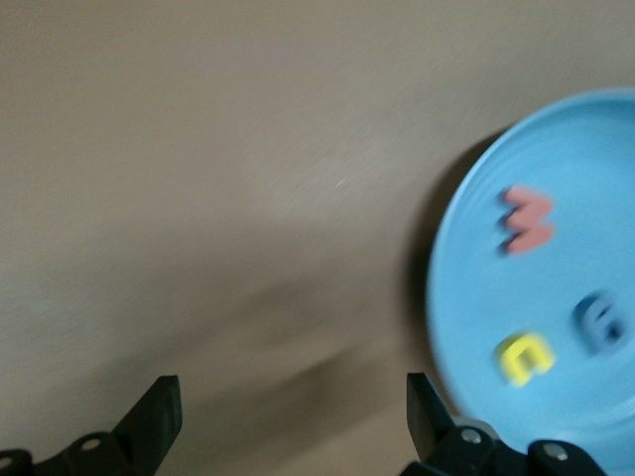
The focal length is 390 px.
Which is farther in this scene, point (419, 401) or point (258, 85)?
point (258, 85)

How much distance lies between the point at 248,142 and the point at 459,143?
0.113 meters

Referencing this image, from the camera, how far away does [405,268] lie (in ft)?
0.677

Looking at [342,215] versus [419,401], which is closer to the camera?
[419,401]

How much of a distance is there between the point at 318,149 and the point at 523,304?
0.460ft

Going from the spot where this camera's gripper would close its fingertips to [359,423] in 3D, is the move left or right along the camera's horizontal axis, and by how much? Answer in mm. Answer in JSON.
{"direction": "right", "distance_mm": 33}

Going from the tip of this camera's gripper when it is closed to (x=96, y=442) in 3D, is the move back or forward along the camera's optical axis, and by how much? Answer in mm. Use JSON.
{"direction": "back", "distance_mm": 61}

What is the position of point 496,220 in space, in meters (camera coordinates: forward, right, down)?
(0.205, 0.095, -0.010)

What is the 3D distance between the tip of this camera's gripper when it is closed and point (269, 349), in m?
0.041

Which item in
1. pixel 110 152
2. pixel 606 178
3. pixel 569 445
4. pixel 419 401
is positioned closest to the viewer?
pixel 569 445

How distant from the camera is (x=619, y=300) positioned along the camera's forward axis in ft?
0.707

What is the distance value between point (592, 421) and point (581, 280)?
0.260 ft

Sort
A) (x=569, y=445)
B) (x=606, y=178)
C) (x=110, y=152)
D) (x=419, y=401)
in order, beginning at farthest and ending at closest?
(x=606, y=178)
(x=110, y=152)
(x=419, y=401)
(x=569, y=445)

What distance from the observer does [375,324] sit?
0.206 metres

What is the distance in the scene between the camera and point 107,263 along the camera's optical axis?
0.629 ft

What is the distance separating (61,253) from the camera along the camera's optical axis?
0.189m

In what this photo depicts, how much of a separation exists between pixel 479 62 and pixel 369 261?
123 millimetres

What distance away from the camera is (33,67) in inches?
7.26

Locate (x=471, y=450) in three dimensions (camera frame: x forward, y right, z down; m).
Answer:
(0.097, 0.039, 0.054)

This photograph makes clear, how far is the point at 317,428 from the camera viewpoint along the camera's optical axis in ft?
0.675

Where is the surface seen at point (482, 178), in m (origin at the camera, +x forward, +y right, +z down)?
(0.199, 0.085, -0.032)

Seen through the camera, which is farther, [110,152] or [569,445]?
[110,152]

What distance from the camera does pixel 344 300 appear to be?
0.670ft

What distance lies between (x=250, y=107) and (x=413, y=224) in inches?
4.12

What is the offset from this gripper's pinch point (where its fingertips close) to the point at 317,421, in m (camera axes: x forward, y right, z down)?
(0.042, 0.009, 0.038)

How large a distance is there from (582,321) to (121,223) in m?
0.250

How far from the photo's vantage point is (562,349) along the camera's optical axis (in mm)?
213
